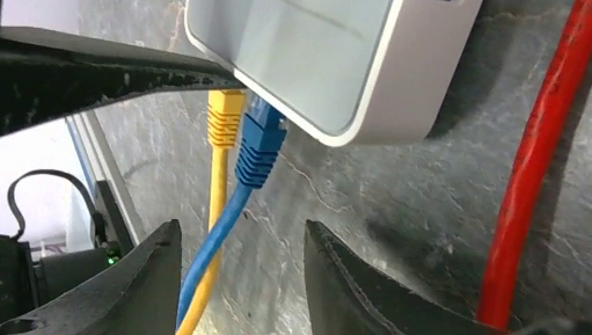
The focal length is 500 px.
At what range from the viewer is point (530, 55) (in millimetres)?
103

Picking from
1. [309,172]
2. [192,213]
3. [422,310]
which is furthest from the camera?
[192,213]

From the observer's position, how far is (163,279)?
111mm

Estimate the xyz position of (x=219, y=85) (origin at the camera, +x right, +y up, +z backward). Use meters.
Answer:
(-0.023, 0.024, -0.148)

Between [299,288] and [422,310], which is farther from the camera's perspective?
[299,288]

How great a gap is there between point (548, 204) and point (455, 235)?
24 millimetres

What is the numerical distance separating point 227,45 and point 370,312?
98 millimetres

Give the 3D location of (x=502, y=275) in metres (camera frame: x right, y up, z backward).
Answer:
(0.042, -0.022, -0.106)

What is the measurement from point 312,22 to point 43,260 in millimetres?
329

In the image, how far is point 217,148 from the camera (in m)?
0.18

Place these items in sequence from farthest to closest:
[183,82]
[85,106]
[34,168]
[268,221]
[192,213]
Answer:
[34,168]
[192,213]
[268,221]
[183,82]
[85,106]

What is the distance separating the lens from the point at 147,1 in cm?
29.5

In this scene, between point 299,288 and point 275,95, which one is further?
point 299,288

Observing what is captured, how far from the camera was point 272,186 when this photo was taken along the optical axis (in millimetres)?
193

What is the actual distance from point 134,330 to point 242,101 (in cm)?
10.5

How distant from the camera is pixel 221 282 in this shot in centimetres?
24.5

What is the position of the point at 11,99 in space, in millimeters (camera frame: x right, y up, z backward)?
(-59, 14, -98)

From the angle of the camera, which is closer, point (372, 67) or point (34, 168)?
point (372, 67)

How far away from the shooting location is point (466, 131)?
0.12 m

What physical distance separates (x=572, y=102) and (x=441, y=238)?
4.4 cm

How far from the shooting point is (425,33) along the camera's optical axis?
102 mm

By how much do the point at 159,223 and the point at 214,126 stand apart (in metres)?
0.17

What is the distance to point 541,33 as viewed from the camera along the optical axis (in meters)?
0.10
